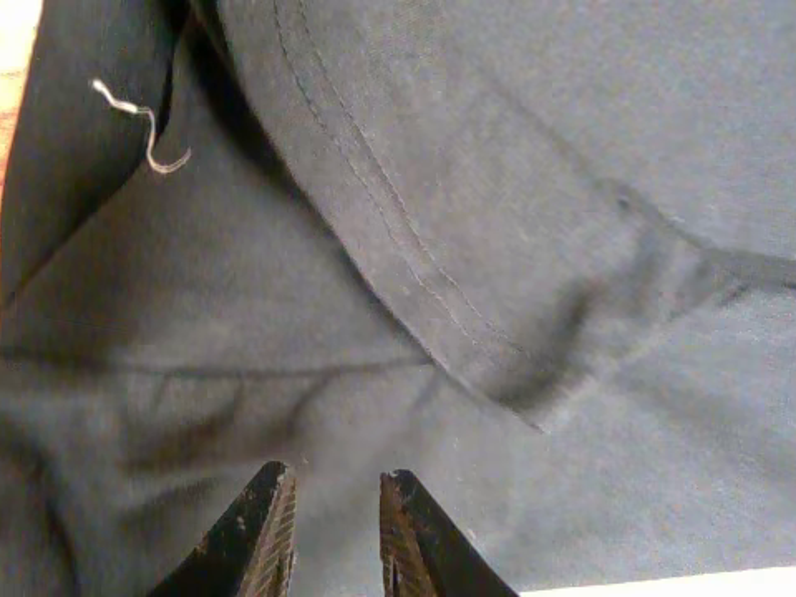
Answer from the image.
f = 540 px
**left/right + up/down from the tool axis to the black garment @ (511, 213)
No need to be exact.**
right 2 inches and up 1 inch

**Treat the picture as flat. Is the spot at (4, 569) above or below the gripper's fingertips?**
below

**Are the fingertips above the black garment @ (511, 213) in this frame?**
no

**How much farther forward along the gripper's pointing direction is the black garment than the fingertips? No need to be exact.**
3 inches

